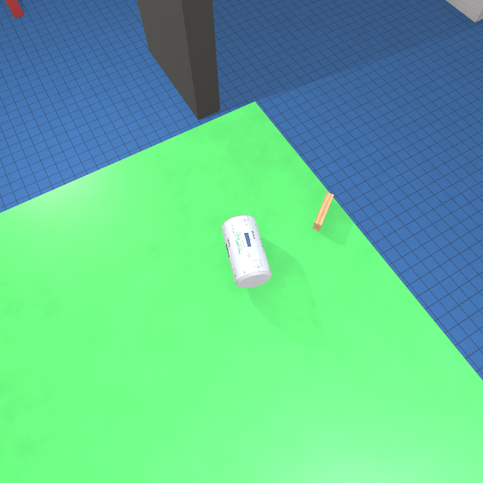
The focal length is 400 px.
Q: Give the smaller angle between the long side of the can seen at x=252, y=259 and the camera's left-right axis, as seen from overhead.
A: 76 degrees.
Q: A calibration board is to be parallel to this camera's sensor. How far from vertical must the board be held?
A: 63 degrees.
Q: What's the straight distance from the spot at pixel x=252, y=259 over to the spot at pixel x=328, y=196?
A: 22.2 cm.
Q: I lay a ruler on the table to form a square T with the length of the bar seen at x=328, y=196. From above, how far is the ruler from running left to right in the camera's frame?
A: 25 degrees.
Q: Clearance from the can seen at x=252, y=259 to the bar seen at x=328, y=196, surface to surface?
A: 11.0 cm.
